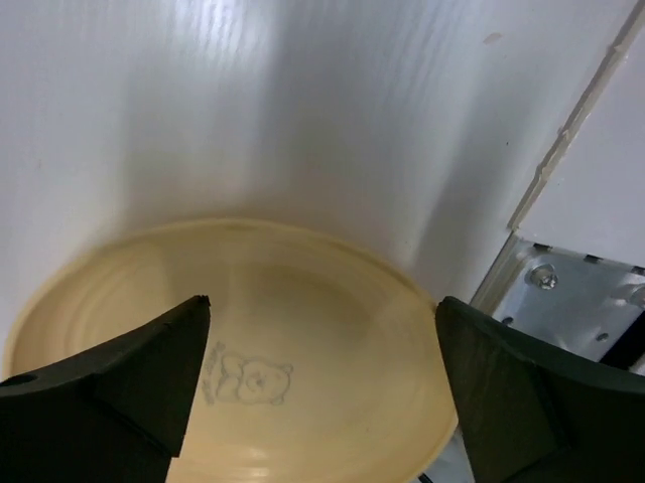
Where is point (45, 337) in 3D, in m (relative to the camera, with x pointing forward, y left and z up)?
(0.169, 0.122, -0.039)

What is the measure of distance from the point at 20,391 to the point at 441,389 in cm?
17.1

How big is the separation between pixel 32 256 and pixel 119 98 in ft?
0.251

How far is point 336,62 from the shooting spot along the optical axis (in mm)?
130

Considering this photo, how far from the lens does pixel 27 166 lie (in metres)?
0.135

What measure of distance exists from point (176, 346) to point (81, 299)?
0.257ft

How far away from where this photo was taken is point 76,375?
76 mm

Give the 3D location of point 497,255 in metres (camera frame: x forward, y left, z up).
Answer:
(0.179, -0.076, -0.004)

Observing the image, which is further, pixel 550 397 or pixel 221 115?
pixel 221 115

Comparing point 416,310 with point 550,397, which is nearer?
point 550,397

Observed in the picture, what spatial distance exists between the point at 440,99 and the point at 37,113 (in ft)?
0.442

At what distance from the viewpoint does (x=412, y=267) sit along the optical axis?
17.8 centimetres

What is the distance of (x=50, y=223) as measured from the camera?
148 mm

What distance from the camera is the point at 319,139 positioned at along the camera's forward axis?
14.3 centimetres

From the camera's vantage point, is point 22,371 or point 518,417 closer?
point 518,417

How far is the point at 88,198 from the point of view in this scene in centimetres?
14.4

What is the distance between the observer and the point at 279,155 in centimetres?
14.4

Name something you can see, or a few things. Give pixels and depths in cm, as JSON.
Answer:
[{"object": "metal mounting plate", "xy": [575, 292], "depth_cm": 15.4}, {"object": "tan plate", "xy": [301, 352], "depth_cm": 18.9}]
